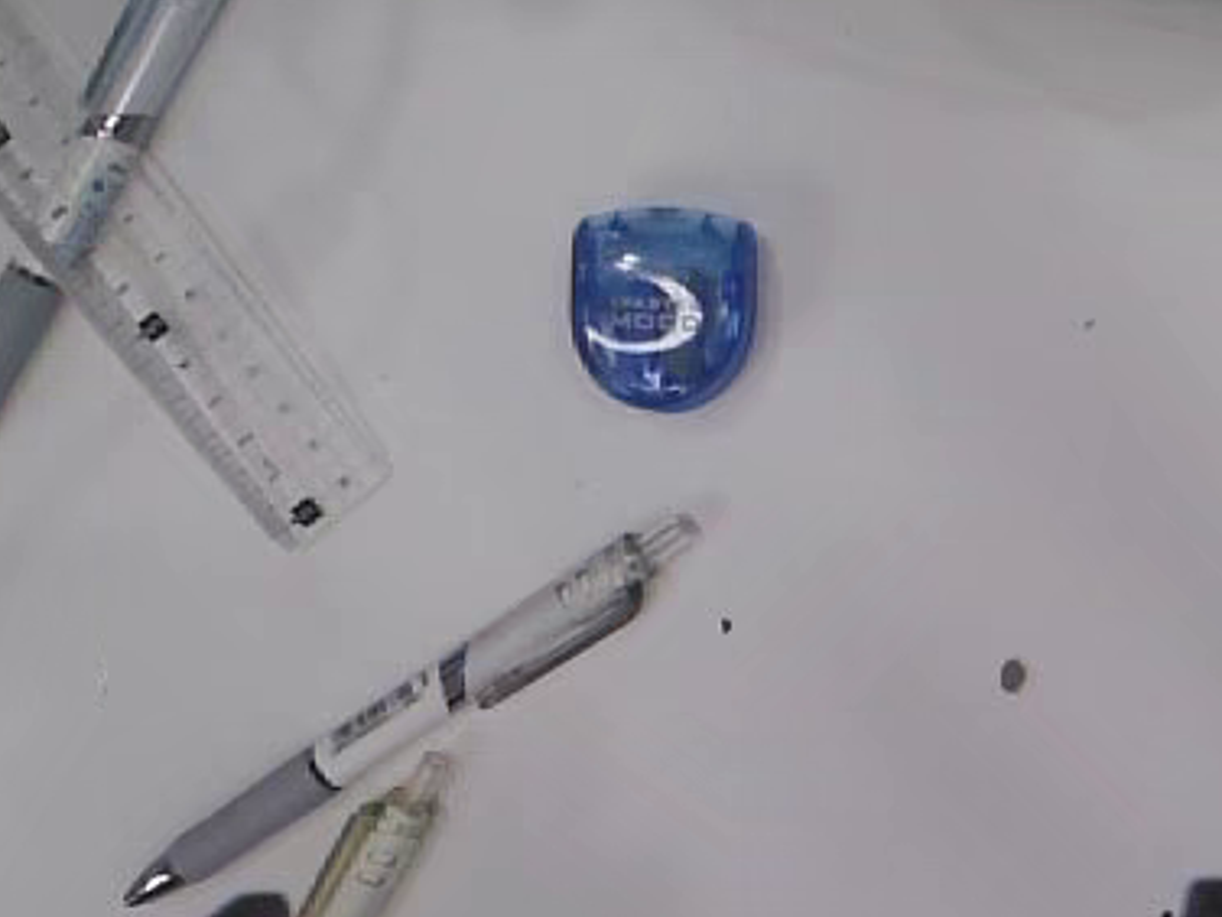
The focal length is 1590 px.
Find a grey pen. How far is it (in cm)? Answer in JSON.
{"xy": [596, 596], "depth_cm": 33.1}
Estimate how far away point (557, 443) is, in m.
0.338
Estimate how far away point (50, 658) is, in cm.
35.8
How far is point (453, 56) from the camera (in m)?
0.334
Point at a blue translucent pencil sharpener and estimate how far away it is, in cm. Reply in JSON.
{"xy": [661, 278], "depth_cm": 31.4}
